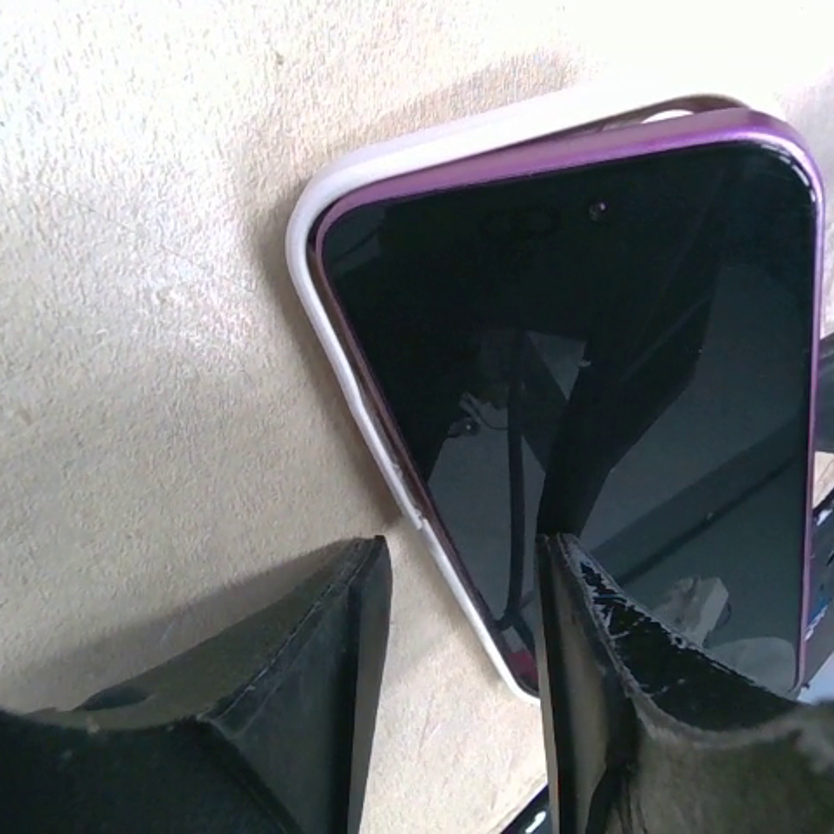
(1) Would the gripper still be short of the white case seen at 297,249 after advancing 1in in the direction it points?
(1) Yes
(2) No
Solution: (2)
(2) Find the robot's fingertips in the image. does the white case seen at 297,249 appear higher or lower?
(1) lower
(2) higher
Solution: (2)
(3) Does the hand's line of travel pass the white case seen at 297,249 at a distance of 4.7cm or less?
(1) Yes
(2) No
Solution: (2)
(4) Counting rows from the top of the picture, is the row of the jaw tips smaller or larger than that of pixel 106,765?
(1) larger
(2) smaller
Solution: (2)
